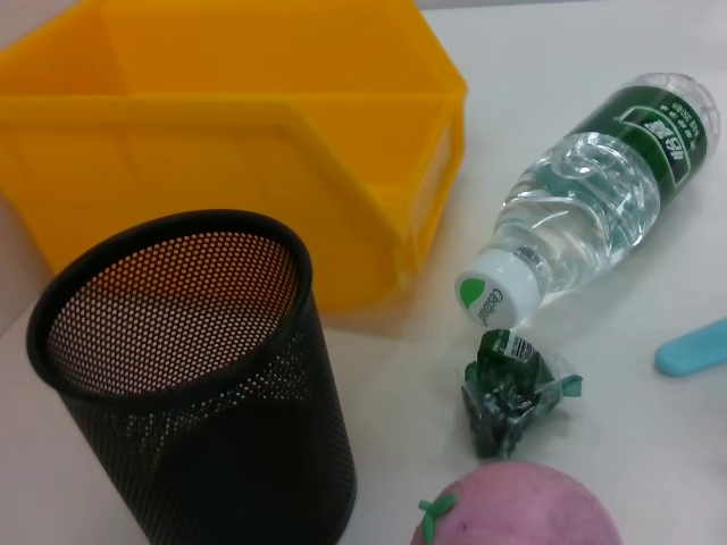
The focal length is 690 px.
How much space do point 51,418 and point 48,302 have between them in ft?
0.424

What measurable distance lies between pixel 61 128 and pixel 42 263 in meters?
0.113

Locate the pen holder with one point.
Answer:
(194, 376)

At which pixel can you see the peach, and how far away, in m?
(518,510), 0.186 m

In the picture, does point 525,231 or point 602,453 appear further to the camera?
point 525,231

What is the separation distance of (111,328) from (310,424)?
0.241 feet

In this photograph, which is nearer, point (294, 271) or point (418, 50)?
point (294, 271)

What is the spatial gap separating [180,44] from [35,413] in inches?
8.52

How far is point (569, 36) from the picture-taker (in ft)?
1.813

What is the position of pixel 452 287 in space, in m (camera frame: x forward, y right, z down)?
(0.342, 0.048, 0.006)

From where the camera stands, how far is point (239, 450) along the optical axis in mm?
193

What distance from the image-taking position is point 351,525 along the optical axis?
0.818ft

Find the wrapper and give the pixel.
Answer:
(510,392)

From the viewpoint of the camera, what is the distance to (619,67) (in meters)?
0.498

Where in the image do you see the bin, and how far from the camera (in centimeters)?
[251, 135], 27.1 centimeters

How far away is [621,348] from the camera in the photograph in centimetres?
29.5

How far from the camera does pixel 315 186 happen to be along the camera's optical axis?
0.279 metres

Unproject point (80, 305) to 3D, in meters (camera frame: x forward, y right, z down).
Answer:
(0.217, -0.086, 0.010)

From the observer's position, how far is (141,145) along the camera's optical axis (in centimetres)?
29.2

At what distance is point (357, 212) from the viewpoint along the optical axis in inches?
11.04

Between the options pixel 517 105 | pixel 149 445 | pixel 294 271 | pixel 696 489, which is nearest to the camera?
pixel 149 445
